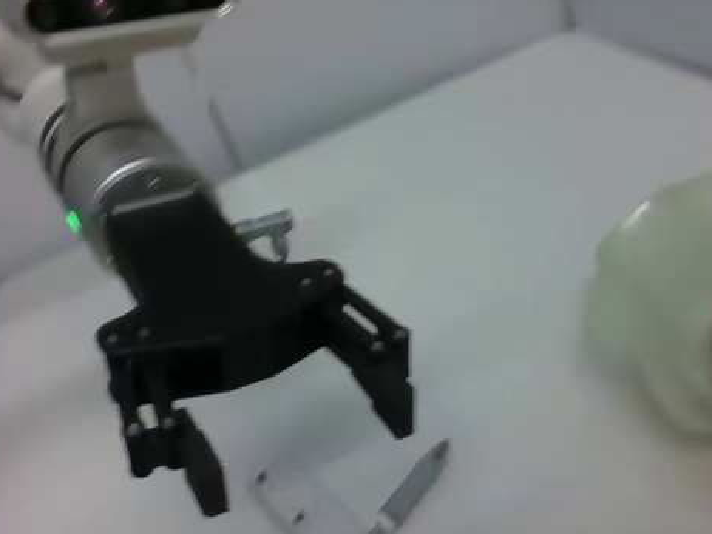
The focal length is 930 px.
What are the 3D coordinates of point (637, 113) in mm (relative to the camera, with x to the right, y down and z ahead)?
(219, -120, 726)

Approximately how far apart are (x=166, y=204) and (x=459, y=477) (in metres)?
0.207

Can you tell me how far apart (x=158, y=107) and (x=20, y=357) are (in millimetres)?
273

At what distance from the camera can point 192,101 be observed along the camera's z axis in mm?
880

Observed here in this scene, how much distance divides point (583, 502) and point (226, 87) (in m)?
0.570

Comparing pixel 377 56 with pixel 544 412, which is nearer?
pixel 544 412

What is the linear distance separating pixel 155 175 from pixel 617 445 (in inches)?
9.94

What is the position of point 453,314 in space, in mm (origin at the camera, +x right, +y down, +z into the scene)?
(61, 30, 586)

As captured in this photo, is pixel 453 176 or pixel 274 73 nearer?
pixel 453 176

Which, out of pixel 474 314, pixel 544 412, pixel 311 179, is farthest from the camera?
pixel 311 179

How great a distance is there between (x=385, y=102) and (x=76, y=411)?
17.47 inches

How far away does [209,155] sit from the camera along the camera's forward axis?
0.910m

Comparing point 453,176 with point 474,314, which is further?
point 453,176

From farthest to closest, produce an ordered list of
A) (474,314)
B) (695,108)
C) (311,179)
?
(311,179) → (695,108) → (474,314)

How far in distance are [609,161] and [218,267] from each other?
0.408m

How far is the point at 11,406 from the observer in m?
0.664

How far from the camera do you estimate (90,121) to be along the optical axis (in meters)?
0.418

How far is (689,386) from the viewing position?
0.443 metres

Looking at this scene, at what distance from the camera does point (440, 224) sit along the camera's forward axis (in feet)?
2.238

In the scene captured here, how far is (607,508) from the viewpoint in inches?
16.73

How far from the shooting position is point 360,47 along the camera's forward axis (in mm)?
888

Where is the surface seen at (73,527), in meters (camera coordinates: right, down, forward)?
(-0.158, 0.146, 0.536)

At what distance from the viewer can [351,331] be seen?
0.363m
